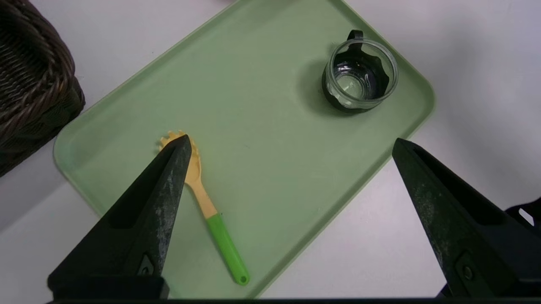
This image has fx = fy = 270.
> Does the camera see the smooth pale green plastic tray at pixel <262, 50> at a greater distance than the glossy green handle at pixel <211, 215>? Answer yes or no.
yes
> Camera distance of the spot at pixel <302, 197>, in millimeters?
~305 mm
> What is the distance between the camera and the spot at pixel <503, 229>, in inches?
~2.9 in
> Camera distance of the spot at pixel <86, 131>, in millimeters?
~298 mm
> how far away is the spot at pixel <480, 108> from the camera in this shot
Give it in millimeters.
~349 mm
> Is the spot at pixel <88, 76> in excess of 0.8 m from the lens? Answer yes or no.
no
